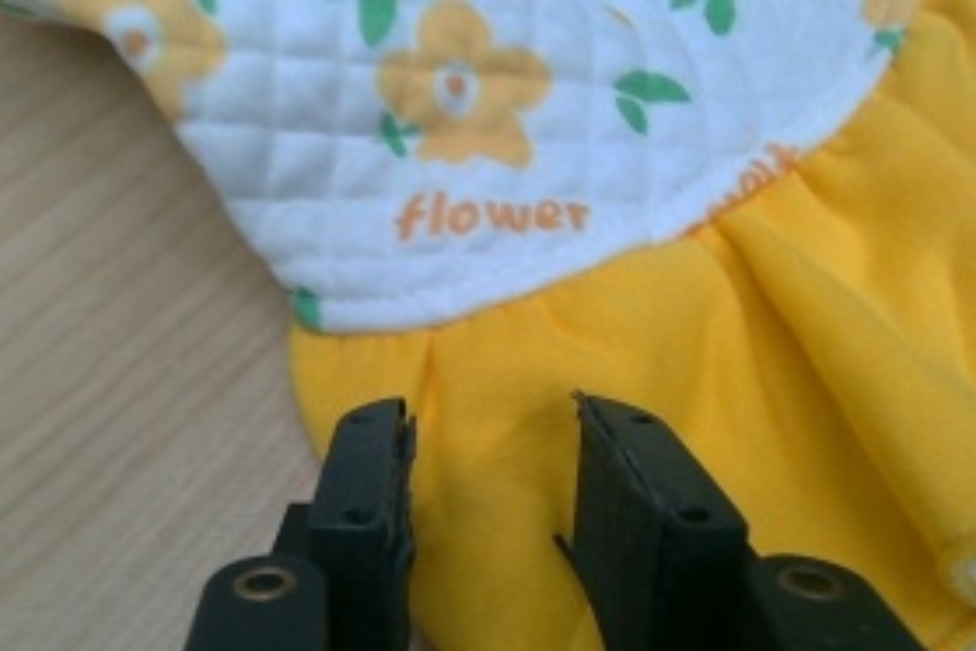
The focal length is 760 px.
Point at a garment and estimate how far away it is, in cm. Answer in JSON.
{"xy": [883, 337], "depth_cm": 9.8}
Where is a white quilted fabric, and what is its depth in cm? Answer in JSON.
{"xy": [449, 148], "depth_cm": 11.2}
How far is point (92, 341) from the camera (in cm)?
13.1
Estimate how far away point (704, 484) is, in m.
0.077
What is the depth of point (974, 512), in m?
0.089
